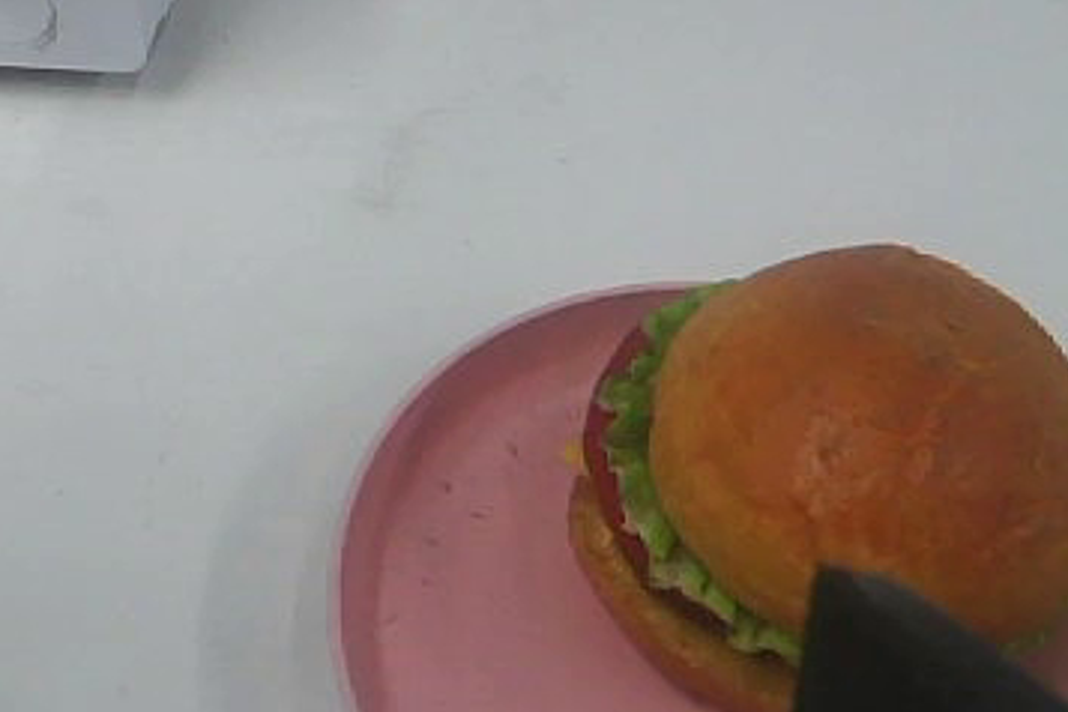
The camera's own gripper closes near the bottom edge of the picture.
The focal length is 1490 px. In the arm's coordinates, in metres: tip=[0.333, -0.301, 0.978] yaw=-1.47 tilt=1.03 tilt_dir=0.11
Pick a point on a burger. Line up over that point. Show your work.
Burger: at (854, 462)
Where the gripper would land: below the picture
Offset right in the picture ≈ 0.100 m
Offset up in the picture ≈ 0.112 m
Picture right, in the arm's axes = (cos(yaw), sin(yaw)) = (cos(-1.47), sin(-1.47)) = (0.101, -0.995)
Picture up, in the arm's axes = (-sin(yaw), cos(yaw)) = (0.995, 0.101)
Move = offset right * picture right + offset up * picture up = 0.100 * (0.101, -0.995) + 0.112 * (0.995, 0.101) = (0.122, -0.088) m
New position = tip + move = (0.333, -0.301) + (0.122, -0.088) = (0.455, -0.389) m
Distance to move = sqrt(0.122^2 + (-0.088)^2) = 0.150 m
Lined up before the move (within 0.02 m)? 0.150 >= 0.02, so no
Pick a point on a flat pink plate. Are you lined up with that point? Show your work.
Flat pink plate: at (495, 686)
Where the gripper would land: below the picture
Offset right in the picture ≈ 0.033 m
Offset up in the picture ≈ 0.106 m
Picture right, in the arm's axes = (cos(yaw), sin(yaw)) = (cos(-1.47), sin(-1.47)) = (0.101, -0.995)
Picture up, in the arm's axes = (-sin(yaw), cos(yaw)) = (0.995, 0.101)
Move = offset right * picture right + offset up * picture up = 0.033 * (0.101, -0.995) + 0.106 * (0.995, 0.101) = (0.109, -0.022) m
New position = tip + move = (0.333, -0.301) + (0.109, -0.022) = (0.442, -0.323) m
Distance to move = sqrt(0.109^2 + (-0.022)^2) = 0.111 m
Lined up (within 0.02 m)? 0.111 >= 0.02, so no
